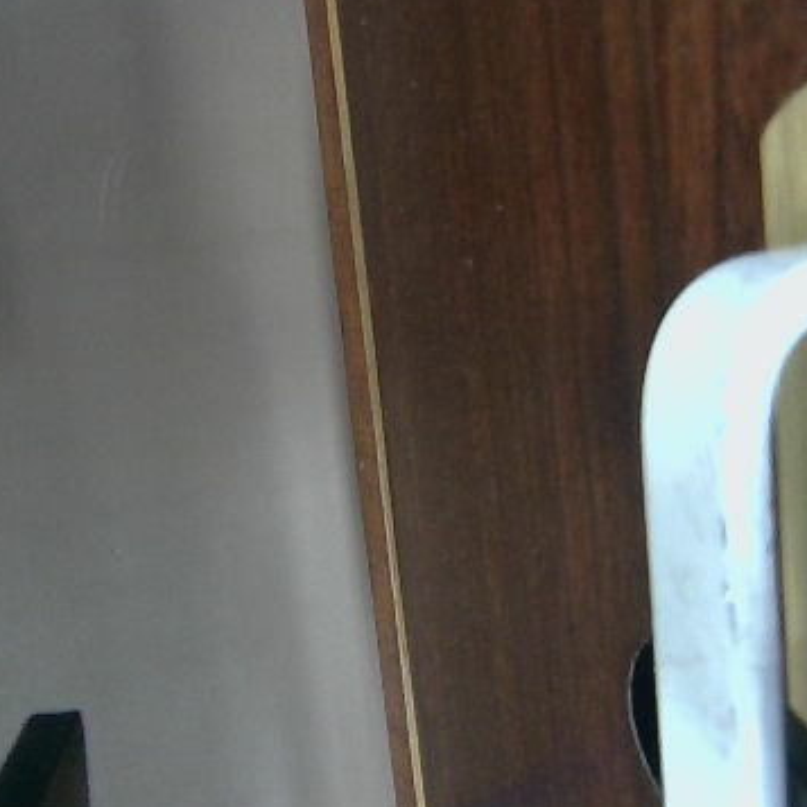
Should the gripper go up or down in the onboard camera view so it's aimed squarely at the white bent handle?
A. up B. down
A
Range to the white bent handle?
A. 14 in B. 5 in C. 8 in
B
